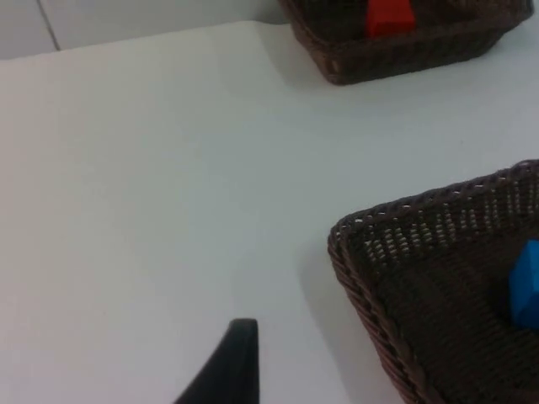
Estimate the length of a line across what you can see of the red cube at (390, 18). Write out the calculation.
Physical size: about 5.8 cm
Edges: (366, 18), (414, 18)
Size in pixels = 414 - 366 = 48 px
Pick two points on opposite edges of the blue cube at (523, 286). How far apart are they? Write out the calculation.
Physical size: about 6.1 cm
Edges: (523, 249), (523, 326)
Size in pixels = 326 - 249 = 77 px
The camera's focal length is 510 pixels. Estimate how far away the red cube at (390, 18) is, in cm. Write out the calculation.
Depth = focal length * physical size / size in pixels = 510 * 5.8 / 48 = 61.6 cm
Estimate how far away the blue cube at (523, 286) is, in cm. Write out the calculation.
Depth = focal length * physical size / size in pixels = 510 * 6.1 / 77 = 40.4 cm
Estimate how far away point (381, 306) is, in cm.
42.6
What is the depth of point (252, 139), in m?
0.59
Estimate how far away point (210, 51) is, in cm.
70.8
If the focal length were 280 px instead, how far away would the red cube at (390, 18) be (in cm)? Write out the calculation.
Depth = focal length * physical size / size in pixels = 280 * 5.8 / 48 = 33.8 cm
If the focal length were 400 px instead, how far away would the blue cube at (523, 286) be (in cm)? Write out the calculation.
Depth = focal length * physical size / size in pixels = 400 * 6.1 / 77 = 31.7 cm
